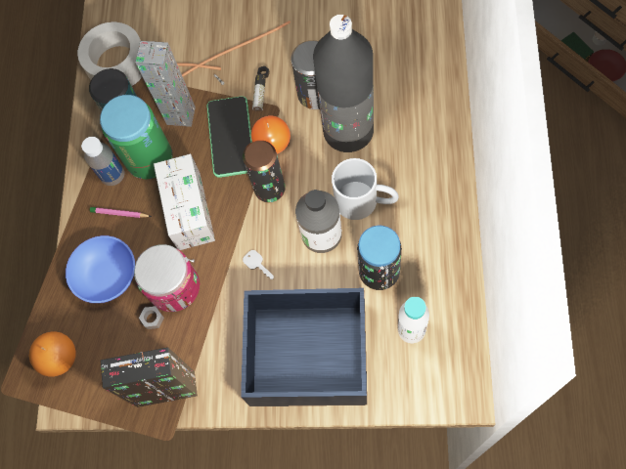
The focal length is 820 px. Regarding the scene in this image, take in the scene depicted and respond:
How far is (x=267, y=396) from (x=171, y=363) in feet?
0.488

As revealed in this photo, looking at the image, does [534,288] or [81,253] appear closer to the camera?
[534,288]

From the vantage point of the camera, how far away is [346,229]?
1.354 metres

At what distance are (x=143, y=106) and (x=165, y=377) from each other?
434 mm

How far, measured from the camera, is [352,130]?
4.361 ft

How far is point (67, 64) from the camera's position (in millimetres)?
2526

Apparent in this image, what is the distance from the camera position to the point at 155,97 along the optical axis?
1.356 meters

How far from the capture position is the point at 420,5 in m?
1.496

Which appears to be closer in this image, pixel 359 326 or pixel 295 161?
pixel 359 326

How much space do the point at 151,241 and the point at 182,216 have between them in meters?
0.102

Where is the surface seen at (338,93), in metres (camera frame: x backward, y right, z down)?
(-1.219, 0.039, -0.210)

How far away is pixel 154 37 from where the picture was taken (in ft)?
4.970

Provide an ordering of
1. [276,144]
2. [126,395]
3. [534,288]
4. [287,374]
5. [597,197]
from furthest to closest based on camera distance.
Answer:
[597,197]
[276,144]
[287,374]
[126,395]
[534,288]

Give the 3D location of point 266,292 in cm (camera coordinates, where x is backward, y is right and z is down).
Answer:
(-123.2, -7.0, 8.7)

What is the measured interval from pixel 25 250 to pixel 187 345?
3.908 feet

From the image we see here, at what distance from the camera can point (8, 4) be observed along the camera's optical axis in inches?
103.32

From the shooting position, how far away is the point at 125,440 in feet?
6.922

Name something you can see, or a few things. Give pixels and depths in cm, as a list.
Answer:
- bottle (319, 221): 123.6 cm
- jar (379, 257): 119.4 cm
- phone (229, 135): 142.2 cm
